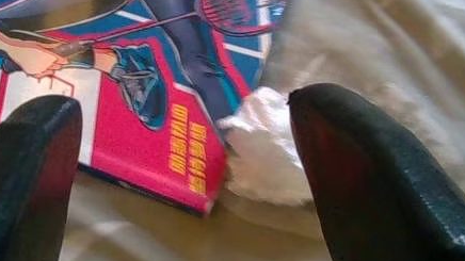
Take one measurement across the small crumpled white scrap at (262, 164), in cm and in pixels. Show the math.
Physical size ≈ 4.1 cm
Endpoints: (246, 98), (272, 203)
Size in pixels = √((272 - 246)² + (203 - 98)²) = 108 px
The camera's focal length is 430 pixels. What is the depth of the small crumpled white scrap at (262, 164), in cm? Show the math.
Depth = focal length × physical size / size in pixels = 430 × 4.1 / 108 = 16.3 cm
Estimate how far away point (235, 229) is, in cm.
17.1
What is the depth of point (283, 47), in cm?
19.3
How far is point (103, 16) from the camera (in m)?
0.195
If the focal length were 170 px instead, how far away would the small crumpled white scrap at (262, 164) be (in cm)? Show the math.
Depth = focal length × physical size / size in pixels = 170 × 4.1 / 108 = 6.5 cm
